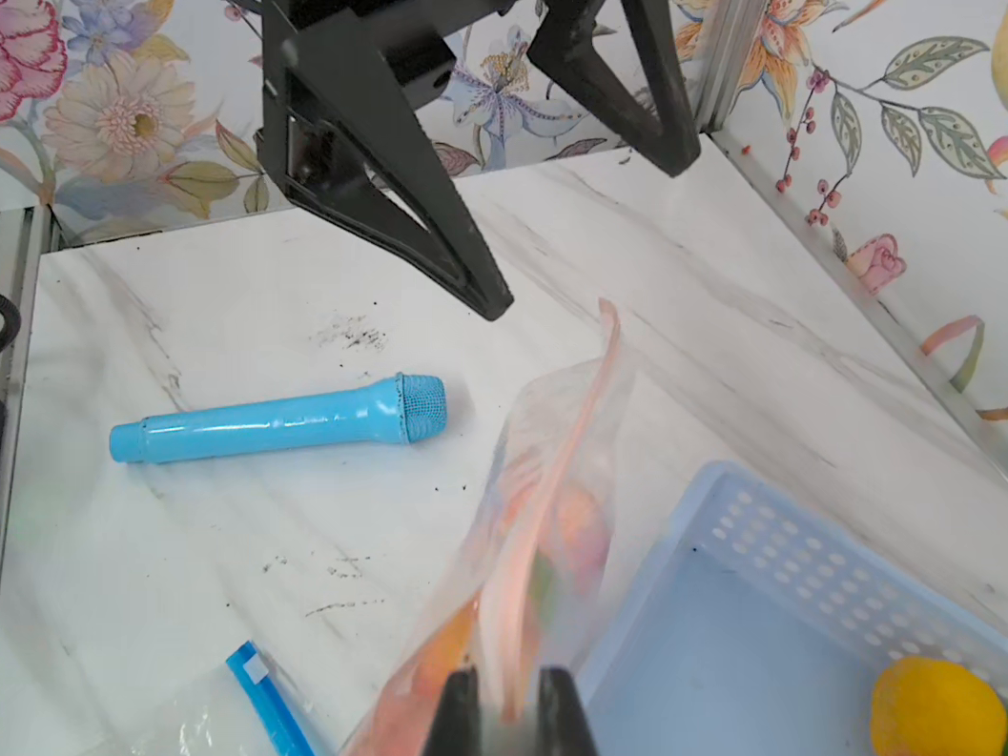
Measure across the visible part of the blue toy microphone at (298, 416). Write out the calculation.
Physical size ≈ 23.4 cm
Edges: (110, 432), (445, 405)
Apparent size = √((445 - 110)² + (432 - 405)²) = 336 px
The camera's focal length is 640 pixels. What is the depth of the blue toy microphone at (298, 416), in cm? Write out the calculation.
Depth = focal length × physical size / apparent size = 640 × 23.4 / 336 = 44.6 cm
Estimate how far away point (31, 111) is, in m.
0.564
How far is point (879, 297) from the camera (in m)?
0.616
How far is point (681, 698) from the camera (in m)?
0.385
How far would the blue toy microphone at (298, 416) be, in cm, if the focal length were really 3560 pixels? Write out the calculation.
Depth = focal length × physical size / apparent size = 3560 × 23.4 / 336 = 247.9 cm
